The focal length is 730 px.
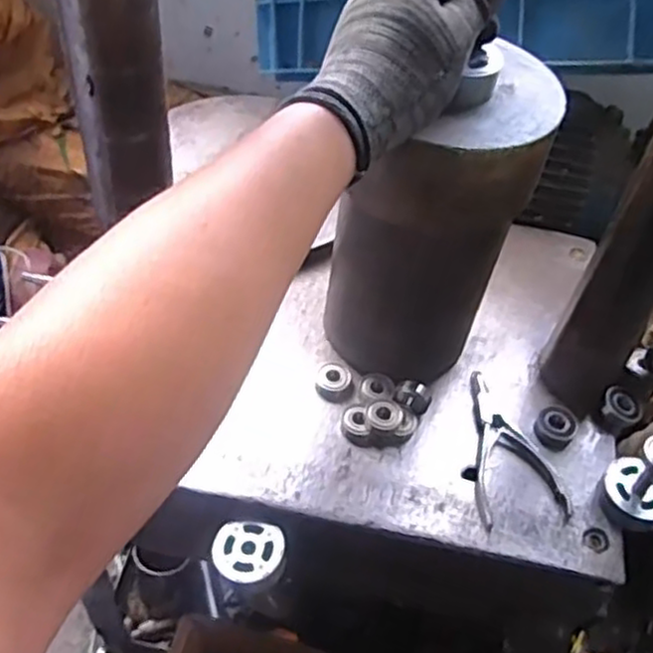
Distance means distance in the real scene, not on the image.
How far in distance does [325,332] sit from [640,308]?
264mm

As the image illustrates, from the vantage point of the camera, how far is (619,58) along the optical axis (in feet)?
2.35

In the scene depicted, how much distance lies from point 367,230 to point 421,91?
0.548 ft

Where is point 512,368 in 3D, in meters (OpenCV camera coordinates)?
(0.167, 0.038, 0.657)

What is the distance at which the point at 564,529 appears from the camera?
22.04 inches

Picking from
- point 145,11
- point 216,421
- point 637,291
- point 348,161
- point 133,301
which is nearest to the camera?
point 133,301

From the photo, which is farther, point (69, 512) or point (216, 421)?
point (216, 421)

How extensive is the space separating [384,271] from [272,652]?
50.5 centimetres

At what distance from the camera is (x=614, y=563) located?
1.800 feet

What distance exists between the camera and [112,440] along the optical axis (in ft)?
0.81

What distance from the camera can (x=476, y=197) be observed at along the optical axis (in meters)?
0.46

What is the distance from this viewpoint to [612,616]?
26.99 inches

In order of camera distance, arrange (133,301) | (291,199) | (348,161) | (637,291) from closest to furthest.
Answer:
(133,301), (291,199), (348,161), (637,291)

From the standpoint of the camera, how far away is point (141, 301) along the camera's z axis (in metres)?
0.27

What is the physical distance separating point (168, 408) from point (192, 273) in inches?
2.14

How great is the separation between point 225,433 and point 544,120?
334 mm

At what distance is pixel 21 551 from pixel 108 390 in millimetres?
56

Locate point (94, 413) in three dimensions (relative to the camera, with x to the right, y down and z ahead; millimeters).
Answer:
(-77, 29, 240)

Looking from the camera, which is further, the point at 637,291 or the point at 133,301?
the point at 637,291

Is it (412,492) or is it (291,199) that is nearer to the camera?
(291,199)

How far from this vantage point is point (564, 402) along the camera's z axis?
0.64 metres

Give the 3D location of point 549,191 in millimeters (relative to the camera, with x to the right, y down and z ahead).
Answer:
(284, -172, 929)

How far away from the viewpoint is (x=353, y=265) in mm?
585
